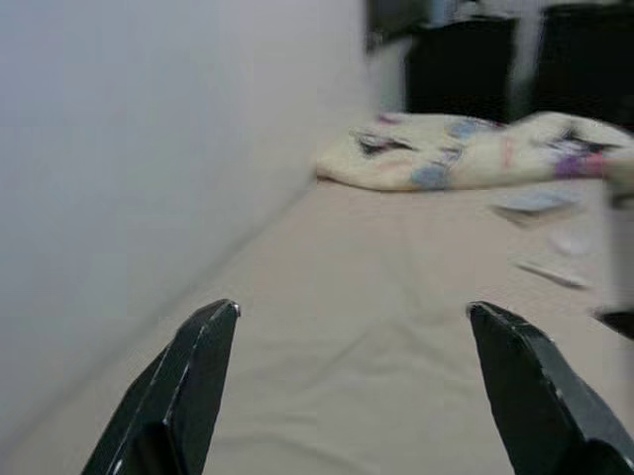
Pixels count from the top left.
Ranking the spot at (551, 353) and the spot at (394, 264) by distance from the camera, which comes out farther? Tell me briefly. Probably the spot at (394, 264).
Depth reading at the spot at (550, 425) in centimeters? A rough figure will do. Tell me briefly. I'd say 7 cm.
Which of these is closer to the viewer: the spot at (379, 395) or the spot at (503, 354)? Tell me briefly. It looks like the spot at (503, 354) is nearer.
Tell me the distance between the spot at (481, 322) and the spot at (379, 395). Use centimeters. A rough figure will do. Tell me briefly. Just about 61 cm.
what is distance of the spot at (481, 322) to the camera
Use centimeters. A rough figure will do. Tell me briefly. The depth is 12 cm.
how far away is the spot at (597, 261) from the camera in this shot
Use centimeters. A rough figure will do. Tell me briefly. Depth: 91 cm.
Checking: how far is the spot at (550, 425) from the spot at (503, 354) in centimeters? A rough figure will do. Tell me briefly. They're about 3 cm apart.
